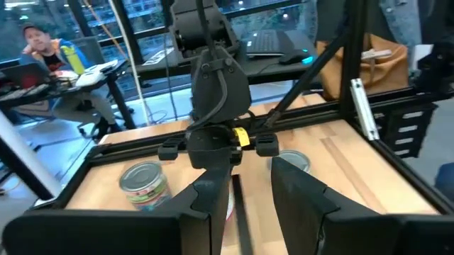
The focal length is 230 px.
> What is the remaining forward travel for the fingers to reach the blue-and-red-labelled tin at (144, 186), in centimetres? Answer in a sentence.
Looking down the gripper's axis, the fingertips are behind the blue-and-red-labelled tin at (144, 186) by 27 centimetres.
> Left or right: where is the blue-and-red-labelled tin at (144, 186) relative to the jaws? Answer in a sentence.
To reach the blue-and-red-labelled tin at (144, 186), the hand has to go left.
